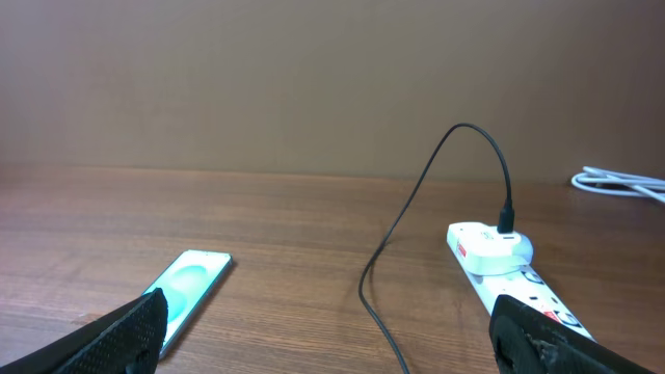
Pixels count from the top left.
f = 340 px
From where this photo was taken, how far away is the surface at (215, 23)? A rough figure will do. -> Approx. 0.57 metres
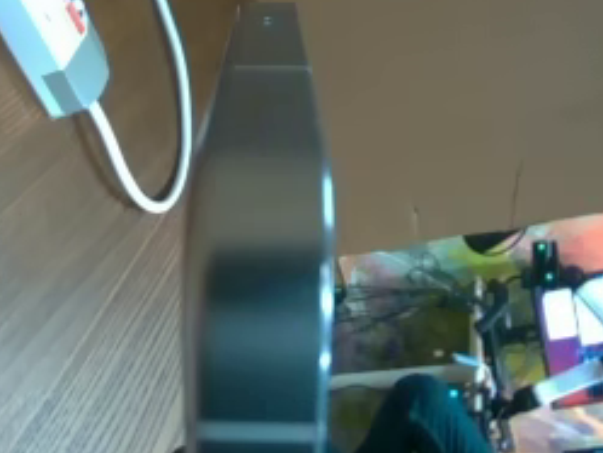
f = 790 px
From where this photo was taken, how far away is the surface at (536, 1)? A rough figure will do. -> Approx. 0.81 metres
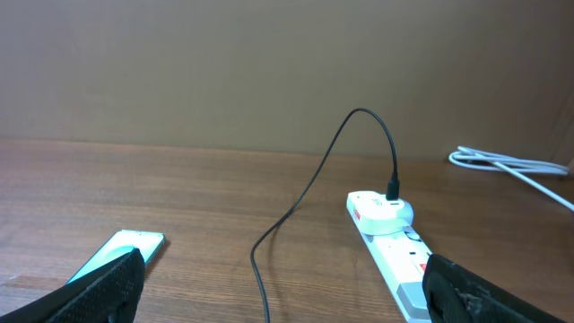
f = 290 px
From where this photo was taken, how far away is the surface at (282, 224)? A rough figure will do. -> Approx. 0.41 metres
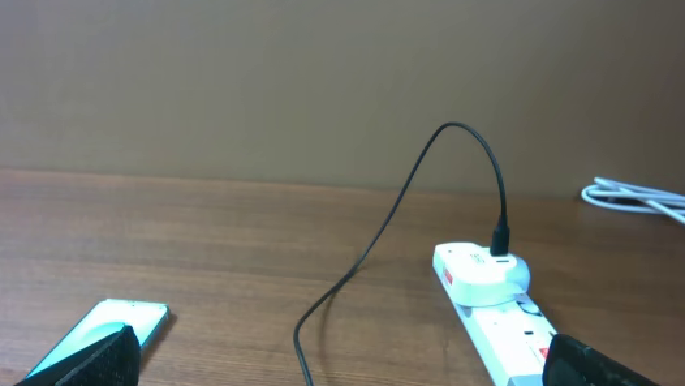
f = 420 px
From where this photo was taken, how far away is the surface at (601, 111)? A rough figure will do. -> Approx. 0.58 metres
